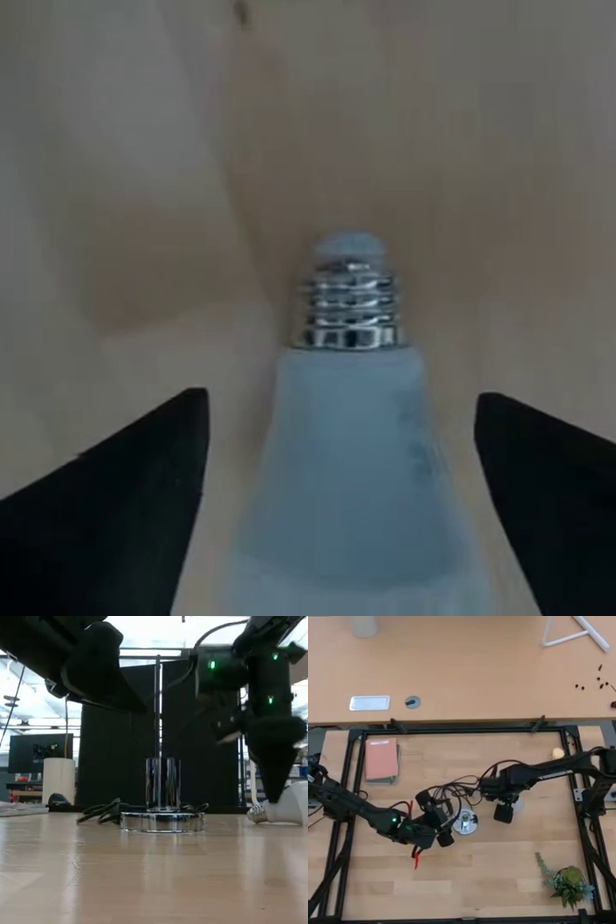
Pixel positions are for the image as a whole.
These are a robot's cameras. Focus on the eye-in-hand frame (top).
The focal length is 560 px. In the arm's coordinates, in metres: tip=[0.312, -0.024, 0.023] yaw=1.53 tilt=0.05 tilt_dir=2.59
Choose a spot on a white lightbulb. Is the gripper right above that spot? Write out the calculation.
White lightbulb: at (343, 480)
Spot straight below the gripper: (340, 391)
Offset right in the picture ≈ 0.000 m
Offset up in the picture ≈ -0.016 m
Picture right, in the arm's axes = (cos(yaw), sin(yaw)) = (cos(1.53), sin(1.53)) = (0.041, 0.999)
Picture up, in the arm's axes = (-sin(yaw), cos(yaw)) = (-0.999, 0.041)
Move = offset right × picture right + offset up × picture up = 0.000 × (0.041, 0.999) + (-0.016) × (-0.999, 0.041) = (0.016, -0.001) m
Goal = tip + move = (0.312, -0.024) + (0.016, -0.001) = (0.328, -0.025) m
Length of the move = √(0.016² + (-0.001)²) = 0.016 m
Lined up (within 0.02 m)? 0.016 < 0.02, so yes
